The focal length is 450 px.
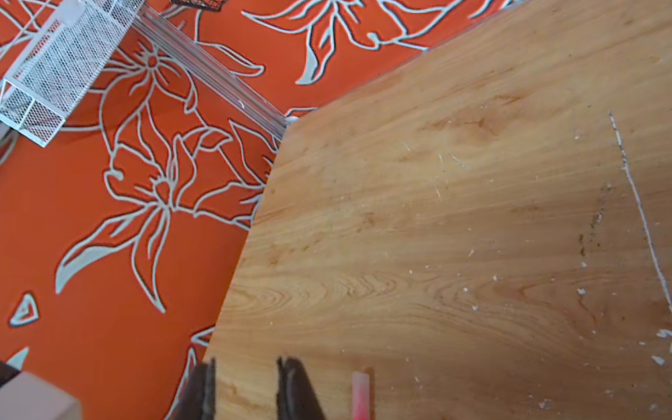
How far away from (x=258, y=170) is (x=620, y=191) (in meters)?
0.622

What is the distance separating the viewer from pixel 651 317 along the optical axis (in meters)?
0.328

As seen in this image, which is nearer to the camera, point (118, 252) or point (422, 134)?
point (422, 134)

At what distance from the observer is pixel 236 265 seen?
2.657 ft

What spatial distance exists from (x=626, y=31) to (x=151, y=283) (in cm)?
66.3

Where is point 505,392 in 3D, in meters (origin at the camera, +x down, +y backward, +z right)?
(0.115, -0.368, 0.113)

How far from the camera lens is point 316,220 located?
2.107 ft

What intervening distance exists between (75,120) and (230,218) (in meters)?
0.315

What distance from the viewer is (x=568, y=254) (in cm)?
38.1

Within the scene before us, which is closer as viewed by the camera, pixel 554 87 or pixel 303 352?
pixel 554 87

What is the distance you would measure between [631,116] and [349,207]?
1.005 feet

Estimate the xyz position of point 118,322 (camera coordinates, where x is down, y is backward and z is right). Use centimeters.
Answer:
(15.8, -65.3, -33.0)

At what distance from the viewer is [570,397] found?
1.113 ft

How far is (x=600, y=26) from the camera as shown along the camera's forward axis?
45.5cm

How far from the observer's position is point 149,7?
2.374ft

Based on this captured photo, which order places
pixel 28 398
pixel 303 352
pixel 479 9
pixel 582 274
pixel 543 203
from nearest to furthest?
1. pixel 28 398
2. pixel 582 274
3. pixel 543 203
4. pixel 303 352
5. pixel 479 9

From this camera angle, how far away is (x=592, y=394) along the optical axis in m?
0.332

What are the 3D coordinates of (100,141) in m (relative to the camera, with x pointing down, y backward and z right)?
(-0.102, -0.664, -0.385)

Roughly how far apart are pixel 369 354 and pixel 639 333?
8.49 inches

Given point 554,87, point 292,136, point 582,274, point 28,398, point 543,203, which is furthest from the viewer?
point 292,136

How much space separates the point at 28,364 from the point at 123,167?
29.1 cm

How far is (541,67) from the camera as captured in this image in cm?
48.3
